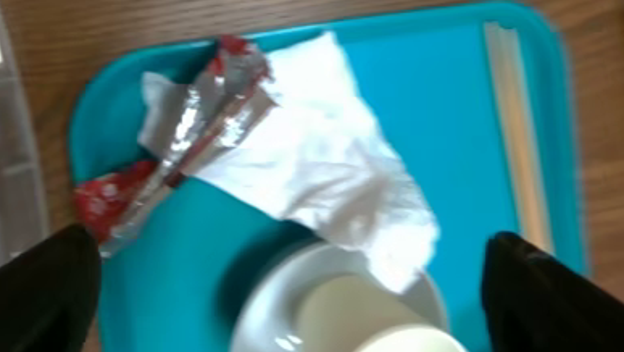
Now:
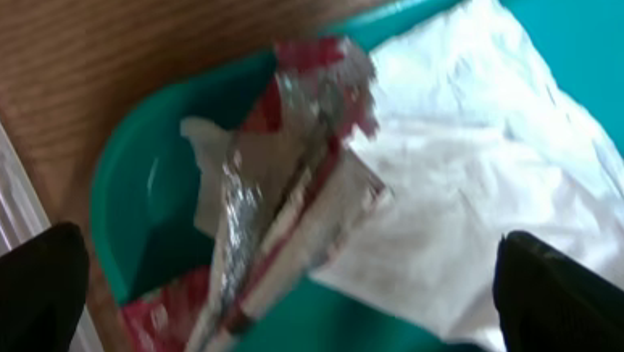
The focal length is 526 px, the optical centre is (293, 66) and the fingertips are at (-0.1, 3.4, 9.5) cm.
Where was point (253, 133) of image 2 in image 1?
[208, 77]
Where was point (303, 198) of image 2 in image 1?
[232, 110]
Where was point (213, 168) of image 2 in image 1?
[159, 104]
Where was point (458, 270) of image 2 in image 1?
[292, 181]
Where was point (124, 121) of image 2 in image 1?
[110, 66]
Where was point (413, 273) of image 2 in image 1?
[265, 181]
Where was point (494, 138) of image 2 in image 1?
[321, 115]
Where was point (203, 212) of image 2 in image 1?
[146, 131]
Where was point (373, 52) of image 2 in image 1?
[267, 53]
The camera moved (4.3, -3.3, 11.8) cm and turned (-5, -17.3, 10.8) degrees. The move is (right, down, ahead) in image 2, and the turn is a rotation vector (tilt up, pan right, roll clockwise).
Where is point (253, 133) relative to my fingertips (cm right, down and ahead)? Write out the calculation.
Match in image 1: (208, 77)
Lens distortion: small
Corrected for the turn = (208, 77) rotated by (5, 17.3, -10.8) degrees = (366, 32)
Parallax in x = 366 - 253 = 113 px
Pixels from centre = 366 - 293 = 73 px
Depth = (focal length · move right - pixels from centre · move ahead) / parallax = (526 · 4.3 - 73 · 11.8) / 113 = (2261.8 - 861.4) / 113 = 1400.4 / 113 = 12.4 cm
Right of the camera = (x - centre x) · depth / focal length = (253 - 293) · 12.4 / 526 = -0.9 cm
Down from the camera = (y - centre y) · depth / focal length = (133 - 66) · 12.4 / 526 = 1.6 cm
Offset = (right, down, depth) - fingertips = (-0.9, 1.6, 12.4) - (-0.1, 3.4, 9.5) = (-0.8, -1.8, 2.9) cm
Would the fingertips close on that exact spot? no
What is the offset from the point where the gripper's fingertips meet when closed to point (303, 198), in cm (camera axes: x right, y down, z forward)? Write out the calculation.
Match in image 1: (232, 110)
Lens distortion: small
Corrected for the turn = (232, 110) rotated by (5, 17.3, -10.8) degrees = (396, 60)
Parallax in y = 60 - 198 = -138 px
Pixels from centre = 60 - 66 = -6 px
Depth = (focal length · move down - pixels from centre · move ahead) / parallax = (526 · (-3.3) - (-6) · 11.8) / (-138) = (-1735.8 - (-70.8)) / (-138) = -1665 / (-138) = 12.1 cm
Right of the camera = (x - centre x) · depth / focal length = (303 - 293) · 12.1 / 526 = 0.2 cm
Down from the camera = (y - centre y) · depth / focal length = (198 - 66) · 12.1 / 526 = 3.0 cm
Offset = (right, down, depth) - fingertips = (0.2, 3.0, 12.1) - (-0.1, 3.4, 9.5) = (0.3, -0.4, 2.6) cm
Would the fingertips close on that exact spot? no
